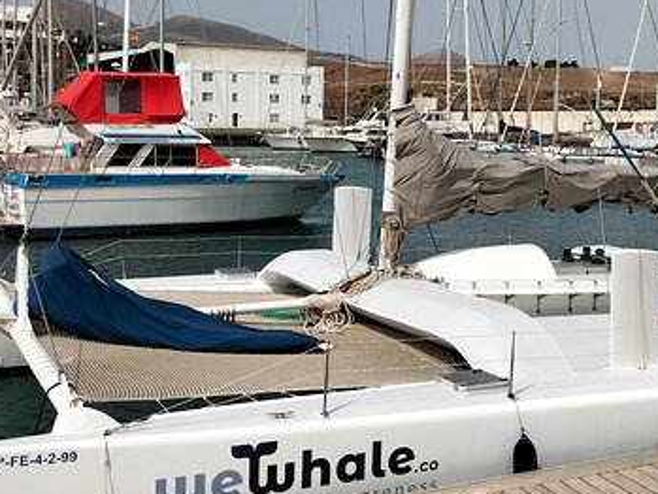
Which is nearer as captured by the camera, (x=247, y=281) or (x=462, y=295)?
(x=462, y=295)

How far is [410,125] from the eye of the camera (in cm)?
1290

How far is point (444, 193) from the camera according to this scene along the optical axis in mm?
12939

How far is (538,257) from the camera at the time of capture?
13.9 meters

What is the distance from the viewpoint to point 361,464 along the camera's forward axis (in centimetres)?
832

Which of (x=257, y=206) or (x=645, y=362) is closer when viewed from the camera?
(x=645, y=362)

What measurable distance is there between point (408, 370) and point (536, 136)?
5359 centimetres

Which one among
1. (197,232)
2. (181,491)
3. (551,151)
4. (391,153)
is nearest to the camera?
(181,491)

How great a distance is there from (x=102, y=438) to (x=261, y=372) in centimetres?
252

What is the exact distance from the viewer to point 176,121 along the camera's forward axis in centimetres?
3323

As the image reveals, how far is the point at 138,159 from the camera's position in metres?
32.0

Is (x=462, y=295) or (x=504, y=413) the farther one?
(x=462, y=295)

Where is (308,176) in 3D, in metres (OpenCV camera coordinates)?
(-0.71, -2.50, 34.75)

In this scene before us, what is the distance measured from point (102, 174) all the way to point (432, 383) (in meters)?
23.5

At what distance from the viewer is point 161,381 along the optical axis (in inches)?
373

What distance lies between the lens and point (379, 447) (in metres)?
8.34

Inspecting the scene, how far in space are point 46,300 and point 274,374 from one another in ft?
8.99

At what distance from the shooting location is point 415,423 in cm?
842

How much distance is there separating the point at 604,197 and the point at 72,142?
23.6 m

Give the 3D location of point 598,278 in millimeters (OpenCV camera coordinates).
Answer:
(3938, 458, 14155)

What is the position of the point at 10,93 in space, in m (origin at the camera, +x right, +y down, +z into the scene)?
(-18.18, -8.84, 57.68)

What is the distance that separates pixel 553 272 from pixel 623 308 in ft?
13.2

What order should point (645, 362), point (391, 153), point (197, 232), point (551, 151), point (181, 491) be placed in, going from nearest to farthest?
point (181, 491)
point (645, 362)
point (391, 153)
point (197, 232)
point (551, 151)
